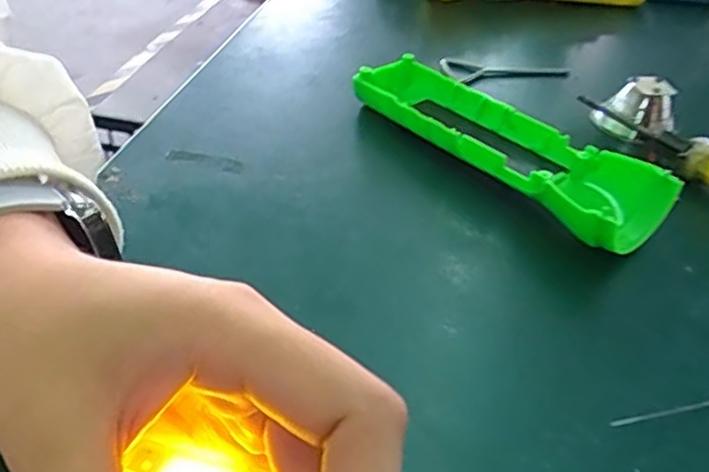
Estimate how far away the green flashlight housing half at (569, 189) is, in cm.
32.4
